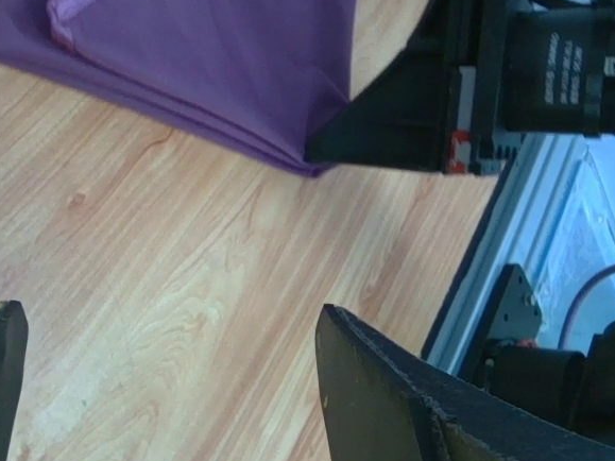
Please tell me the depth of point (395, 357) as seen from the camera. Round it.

12 centimeters

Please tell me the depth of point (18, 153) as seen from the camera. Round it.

26 centimeters

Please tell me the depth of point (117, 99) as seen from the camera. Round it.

30 centimeters

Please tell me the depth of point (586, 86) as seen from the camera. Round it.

32 centimeters

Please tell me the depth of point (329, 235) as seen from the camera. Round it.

42 centimeters

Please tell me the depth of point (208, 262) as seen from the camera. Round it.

34 centimeters

